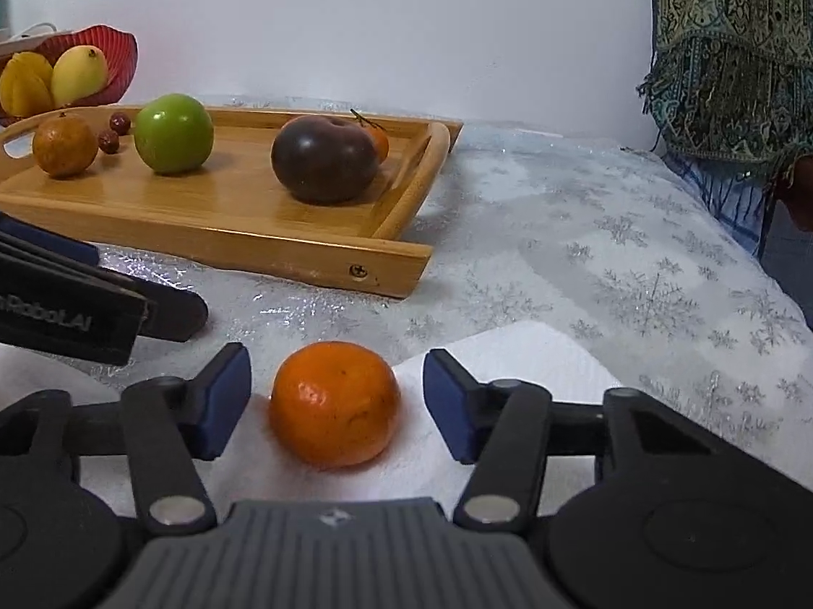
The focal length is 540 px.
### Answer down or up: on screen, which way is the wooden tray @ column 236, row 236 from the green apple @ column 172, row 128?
down

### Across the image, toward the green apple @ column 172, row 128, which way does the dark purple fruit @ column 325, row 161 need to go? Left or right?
left

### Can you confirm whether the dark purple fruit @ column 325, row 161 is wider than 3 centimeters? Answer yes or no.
yes

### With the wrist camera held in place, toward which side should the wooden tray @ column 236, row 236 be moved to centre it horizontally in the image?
right

